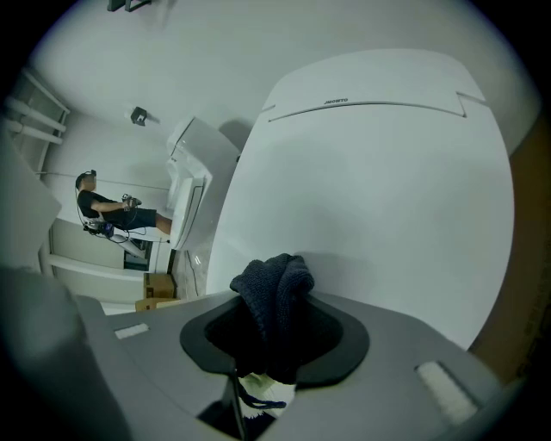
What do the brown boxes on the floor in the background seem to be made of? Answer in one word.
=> Cardboard
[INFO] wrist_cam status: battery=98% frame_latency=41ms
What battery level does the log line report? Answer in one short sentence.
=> The log reports a battery level of 98%.
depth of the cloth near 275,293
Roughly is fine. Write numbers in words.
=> eighty-seven millimetres
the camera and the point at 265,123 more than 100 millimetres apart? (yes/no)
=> yes
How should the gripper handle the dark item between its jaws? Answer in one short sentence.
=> Grip it firmly around a thick bunched part so that it doesn't slip out, since it is soft and flexible.
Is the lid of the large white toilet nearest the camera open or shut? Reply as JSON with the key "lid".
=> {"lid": "shut"}
